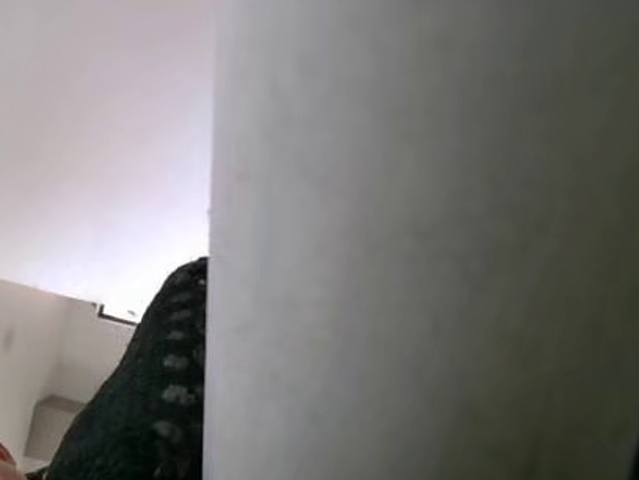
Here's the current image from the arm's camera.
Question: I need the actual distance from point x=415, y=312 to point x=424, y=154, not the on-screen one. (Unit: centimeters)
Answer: Around 1.3 centimeters.

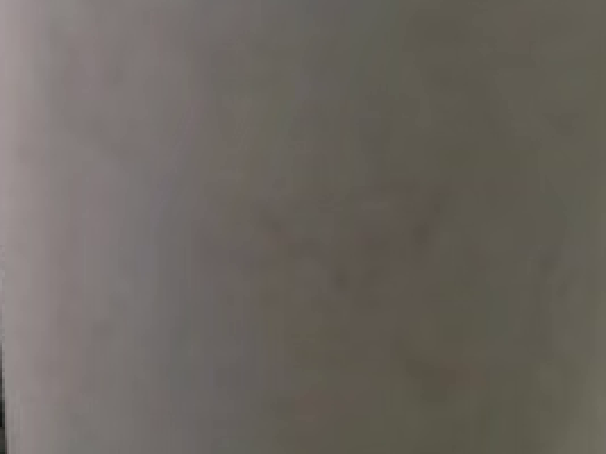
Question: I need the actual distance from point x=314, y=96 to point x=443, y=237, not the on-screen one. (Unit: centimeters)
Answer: Around 1.1 centimeters.

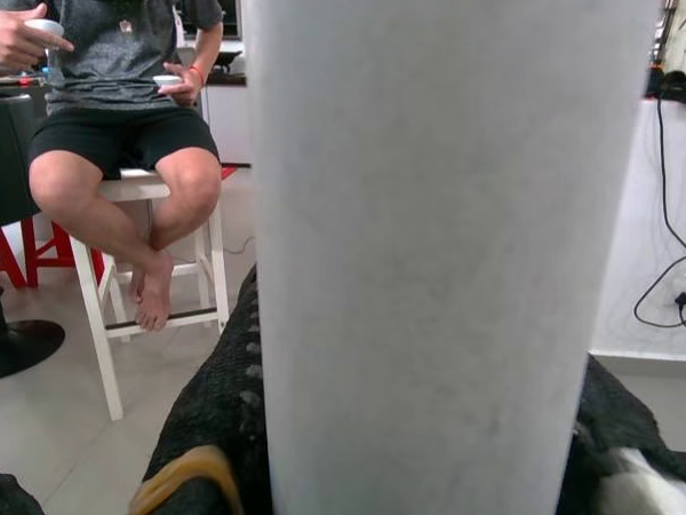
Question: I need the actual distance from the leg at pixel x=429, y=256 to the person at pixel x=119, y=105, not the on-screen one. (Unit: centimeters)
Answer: Around 125.9 centimeters.

